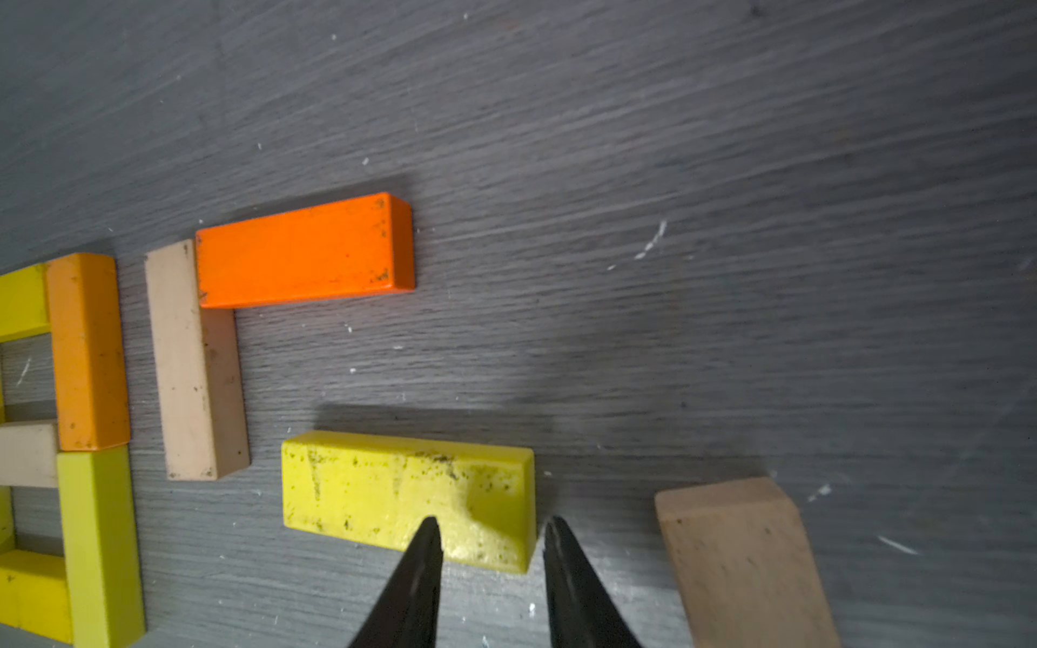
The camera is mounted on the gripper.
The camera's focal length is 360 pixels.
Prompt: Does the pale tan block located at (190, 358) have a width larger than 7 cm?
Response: no

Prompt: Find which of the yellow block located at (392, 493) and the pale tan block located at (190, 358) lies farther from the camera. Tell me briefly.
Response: I'd go with the pale tan block.

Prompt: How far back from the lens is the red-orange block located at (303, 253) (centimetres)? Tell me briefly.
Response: Somewhere near 12.5 cm.

